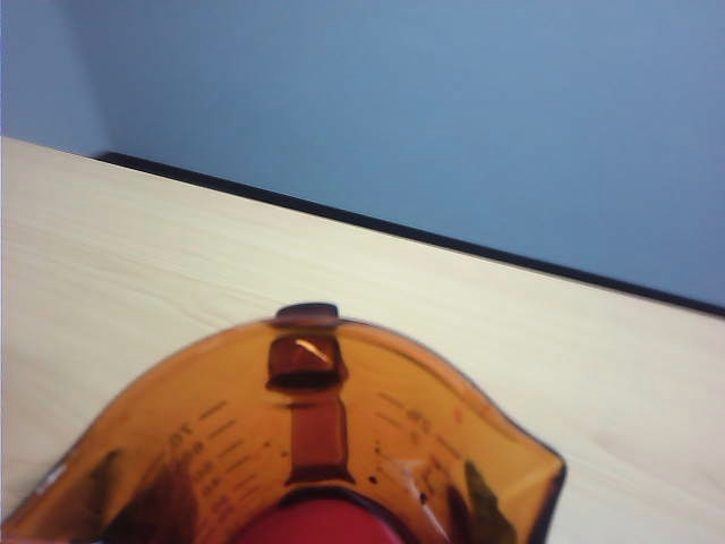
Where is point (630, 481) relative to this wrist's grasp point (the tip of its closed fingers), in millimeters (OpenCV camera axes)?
(190, 109, 263)

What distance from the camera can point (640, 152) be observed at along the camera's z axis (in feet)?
4.350

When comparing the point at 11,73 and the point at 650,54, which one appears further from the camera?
the point at 11,73

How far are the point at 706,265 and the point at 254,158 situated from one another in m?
1.545

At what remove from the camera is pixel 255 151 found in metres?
1.971

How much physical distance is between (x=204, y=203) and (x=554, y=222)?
1170 millimetres

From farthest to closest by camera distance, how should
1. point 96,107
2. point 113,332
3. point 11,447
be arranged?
point 96,107 → point 113,332 → point 11,447

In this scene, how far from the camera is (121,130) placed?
89.95 inches

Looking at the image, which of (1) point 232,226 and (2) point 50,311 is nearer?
(2) point 50,311

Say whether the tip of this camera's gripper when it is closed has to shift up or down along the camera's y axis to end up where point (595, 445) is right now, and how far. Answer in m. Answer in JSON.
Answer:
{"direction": "down", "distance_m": 0.092}

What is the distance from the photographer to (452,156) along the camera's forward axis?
1.575 m

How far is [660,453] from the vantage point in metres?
0.375

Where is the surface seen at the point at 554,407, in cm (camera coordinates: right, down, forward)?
(14.7, 10.8, 40.9)

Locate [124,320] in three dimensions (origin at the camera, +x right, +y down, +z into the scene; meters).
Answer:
(-0.230, 0.047, 0.485)

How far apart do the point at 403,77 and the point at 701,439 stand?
1.323m

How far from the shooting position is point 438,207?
171.1 cm

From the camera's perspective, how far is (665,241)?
4.715 feet

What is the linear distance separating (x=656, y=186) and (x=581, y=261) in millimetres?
314

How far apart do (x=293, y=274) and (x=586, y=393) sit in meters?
0.300

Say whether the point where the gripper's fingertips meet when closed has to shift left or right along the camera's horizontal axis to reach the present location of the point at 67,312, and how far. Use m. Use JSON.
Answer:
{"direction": "left", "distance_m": 0.278}

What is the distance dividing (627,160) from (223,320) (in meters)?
1.231

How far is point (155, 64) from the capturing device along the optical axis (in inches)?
77.09

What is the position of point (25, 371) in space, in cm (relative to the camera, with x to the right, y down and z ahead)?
(-28.7, 8.4, 43.3)

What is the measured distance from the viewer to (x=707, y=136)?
1.239 metres

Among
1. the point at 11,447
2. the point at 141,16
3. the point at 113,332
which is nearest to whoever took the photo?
the point at 11,447

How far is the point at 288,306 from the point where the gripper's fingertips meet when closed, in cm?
41.4

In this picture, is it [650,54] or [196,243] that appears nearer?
[196,243]
